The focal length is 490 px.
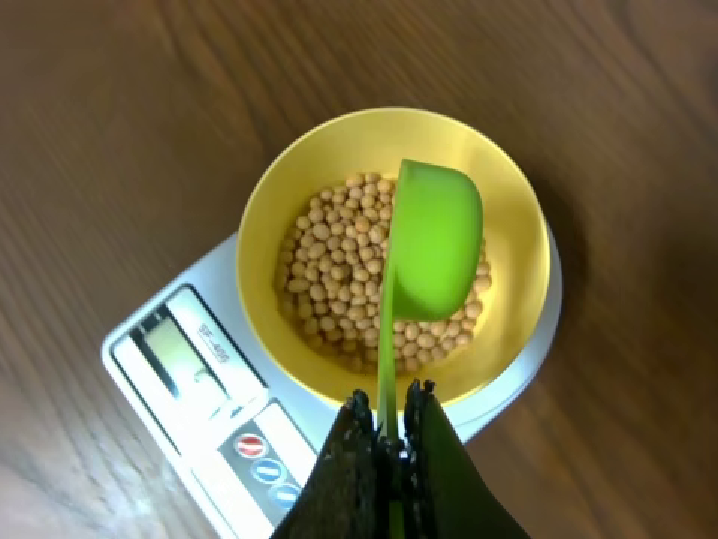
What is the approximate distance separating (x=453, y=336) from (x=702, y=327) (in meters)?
0.149

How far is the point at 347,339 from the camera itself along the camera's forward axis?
0.698ft

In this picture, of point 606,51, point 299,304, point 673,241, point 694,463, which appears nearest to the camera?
point 299,304

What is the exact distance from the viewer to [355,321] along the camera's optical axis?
0.211 meters

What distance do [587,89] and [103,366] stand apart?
0.315m

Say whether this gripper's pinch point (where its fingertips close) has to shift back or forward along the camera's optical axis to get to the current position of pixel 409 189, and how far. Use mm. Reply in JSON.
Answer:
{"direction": "forward", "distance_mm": 23}

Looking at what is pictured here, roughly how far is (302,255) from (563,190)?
156mm

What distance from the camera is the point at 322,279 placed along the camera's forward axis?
0.699 ft

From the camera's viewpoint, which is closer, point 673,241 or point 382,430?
point 382,430

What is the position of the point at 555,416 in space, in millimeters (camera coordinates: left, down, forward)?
(-102, 77, 248)

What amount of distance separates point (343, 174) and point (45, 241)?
18.1cm

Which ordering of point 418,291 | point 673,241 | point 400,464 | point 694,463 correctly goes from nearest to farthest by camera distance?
1. point 400,464
2. point 418,291
3. point 694,463
4. point 673,241

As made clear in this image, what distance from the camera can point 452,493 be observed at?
0.192ft

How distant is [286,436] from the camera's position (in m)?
0.232

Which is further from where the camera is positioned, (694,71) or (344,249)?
(694,71)

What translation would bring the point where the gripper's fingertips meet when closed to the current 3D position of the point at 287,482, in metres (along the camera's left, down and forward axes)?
(0.036, 0.066, 0.135)

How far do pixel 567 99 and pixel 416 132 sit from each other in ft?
0.440

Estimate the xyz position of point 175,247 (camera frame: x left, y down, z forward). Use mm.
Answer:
(102, -12, 274)

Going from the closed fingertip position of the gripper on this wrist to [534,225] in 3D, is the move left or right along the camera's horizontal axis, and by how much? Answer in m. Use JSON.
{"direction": "right", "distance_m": 0.065}

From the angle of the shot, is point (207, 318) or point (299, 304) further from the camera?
point (207, 318)

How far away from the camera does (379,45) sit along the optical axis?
11.51 inches

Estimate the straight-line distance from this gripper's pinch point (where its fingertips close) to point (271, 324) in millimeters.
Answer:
105

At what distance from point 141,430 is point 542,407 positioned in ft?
0.687

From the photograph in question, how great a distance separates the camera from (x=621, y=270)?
0.857 feet

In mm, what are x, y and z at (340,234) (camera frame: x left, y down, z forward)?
(8, -16, 217)

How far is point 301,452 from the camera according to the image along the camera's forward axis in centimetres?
23.0

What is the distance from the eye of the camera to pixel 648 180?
270 millimetres
